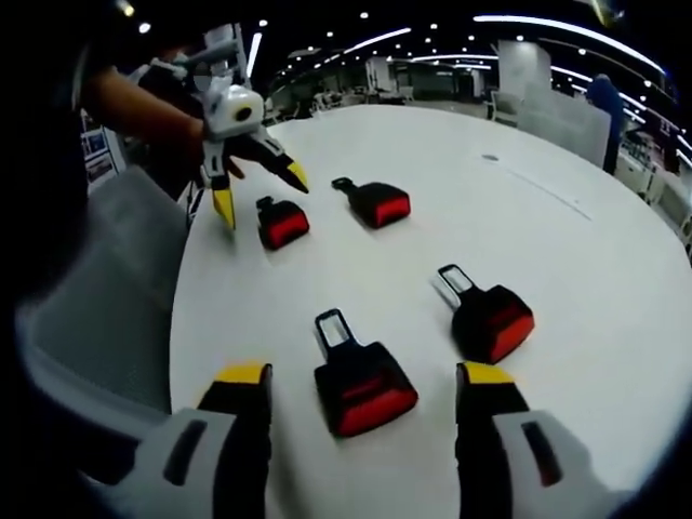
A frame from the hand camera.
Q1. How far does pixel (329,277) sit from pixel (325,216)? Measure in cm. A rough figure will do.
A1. Roughly 10 cm

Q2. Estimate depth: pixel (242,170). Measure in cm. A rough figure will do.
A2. Roughly 53 cm

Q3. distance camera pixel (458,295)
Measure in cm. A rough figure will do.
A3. Roughly 15 cm

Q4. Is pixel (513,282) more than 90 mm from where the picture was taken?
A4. Yes

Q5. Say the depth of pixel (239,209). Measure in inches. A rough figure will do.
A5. Roughly 13 in

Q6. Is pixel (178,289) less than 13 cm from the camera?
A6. No

